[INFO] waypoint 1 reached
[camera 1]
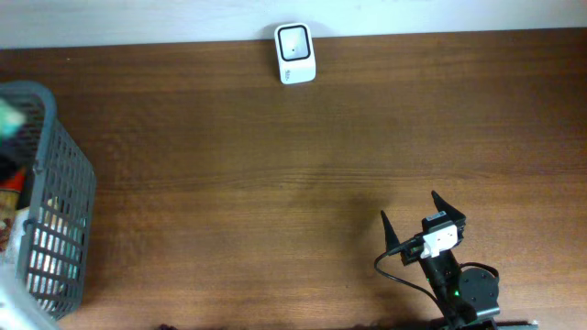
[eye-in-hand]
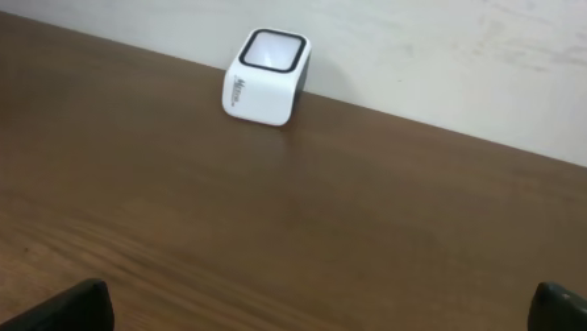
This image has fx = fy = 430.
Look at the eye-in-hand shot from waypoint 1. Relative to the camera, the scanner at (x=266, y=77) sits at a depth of 52.3 cm.
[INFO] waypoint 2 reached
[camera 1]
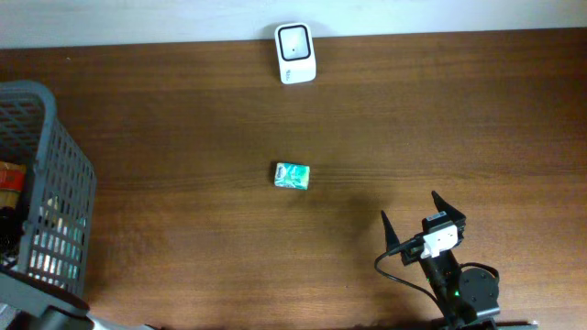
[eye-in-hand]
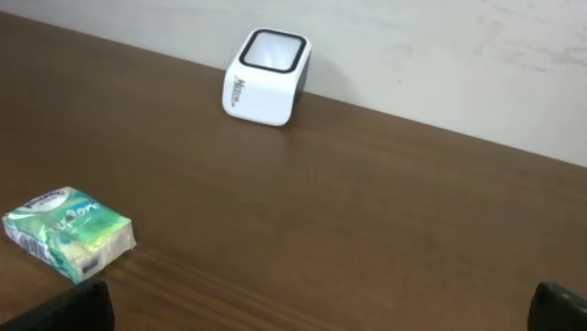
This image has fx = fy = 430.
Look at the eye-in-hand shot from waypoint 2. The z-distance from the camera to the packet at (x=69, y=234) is 30.6 cm.
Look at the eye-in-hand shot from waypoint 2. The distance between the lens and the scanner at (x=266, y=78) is 52.3 cm.
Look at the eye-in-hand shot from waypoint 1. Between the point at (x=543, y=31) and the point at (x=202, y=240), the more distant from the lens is the point at (x=543, y=31).
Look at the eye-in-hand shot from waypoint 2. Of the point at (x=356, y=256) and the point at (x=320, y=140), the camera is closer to the point at (x=356, y=256).
